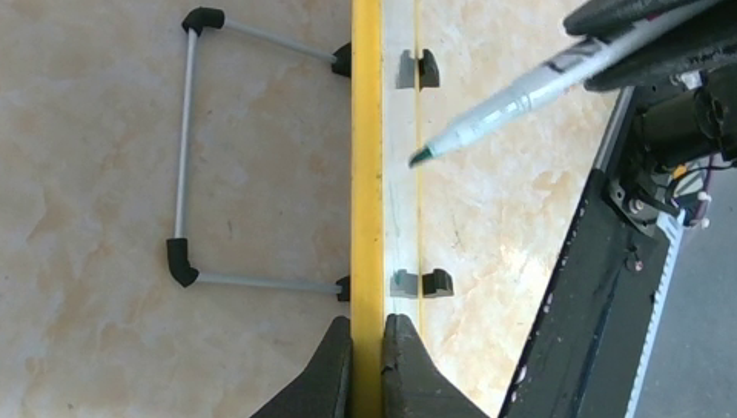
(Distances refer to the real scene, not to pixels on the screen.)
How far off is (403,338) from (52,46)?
11.09 inches

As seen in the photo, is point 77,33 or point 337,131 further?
point 337,131

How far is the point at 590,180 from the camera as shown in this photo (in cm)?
57.7

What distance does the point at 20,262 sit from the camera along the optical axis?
0.304 metres

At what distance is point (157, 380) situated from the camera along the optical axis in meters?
0.327

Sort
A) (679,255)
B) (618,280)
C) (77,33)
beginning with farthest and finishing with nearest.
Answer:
1. (679,255)
2. (618,280)
3. (77,33)

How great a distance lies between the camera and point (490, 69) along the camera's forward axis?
0.530 metres

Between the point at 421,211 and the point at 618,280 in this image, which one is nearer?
the point at 421,211

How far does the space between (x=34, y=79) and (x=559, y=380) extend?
402mm

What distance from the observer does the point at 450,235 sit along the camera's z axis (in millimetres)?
466

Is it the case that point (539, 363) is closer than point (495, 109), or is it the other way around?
point (495, 109)

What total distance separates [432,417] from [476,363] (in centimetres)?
37.7

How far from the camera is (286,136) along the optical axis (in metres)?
0.405

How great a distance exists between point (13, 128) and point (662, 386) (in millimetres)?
533

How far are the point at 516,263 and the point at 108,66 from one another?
31.2 cm

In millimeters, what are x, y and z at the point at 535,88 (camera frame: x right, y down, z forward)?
(44, -32, 178)

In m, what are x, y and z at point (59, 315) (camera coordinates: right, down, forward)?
(-0.145, 0.050, 0.308)

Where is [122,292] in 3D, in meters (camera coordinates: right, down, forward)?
(-0.122, 0.042, 0.328)

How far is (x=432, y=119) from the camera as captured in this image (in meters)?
0.481

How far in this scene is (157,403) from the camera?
0.324 metres

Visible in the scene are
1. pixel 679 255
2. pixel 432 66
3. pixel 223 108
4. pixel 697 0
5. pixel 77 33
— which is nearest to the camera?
pixel 697 0

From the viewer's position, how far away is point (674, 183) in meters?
0.625

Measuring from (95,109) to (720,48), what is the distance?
0.287 meters
